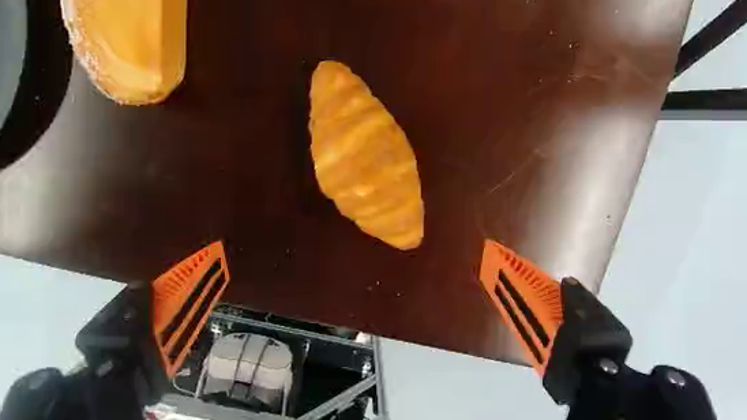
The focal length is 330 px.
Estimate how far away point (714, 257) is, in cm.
100.4
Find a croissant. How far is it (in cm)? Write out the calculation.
Pixel: (360, 149)
Endpoints: (347, 67), (378, 237)
Apparent span = √((378 − 347)² + (237 − 67)²) = 173 px
True span ≈ 11.7 cm
Distance = focal length × true span ÷ apparent span = 330 × 11.7 ÷ 173 = 22.3 cm
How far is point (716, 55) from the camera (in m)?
0.900
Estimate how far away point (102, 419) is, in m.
0.090
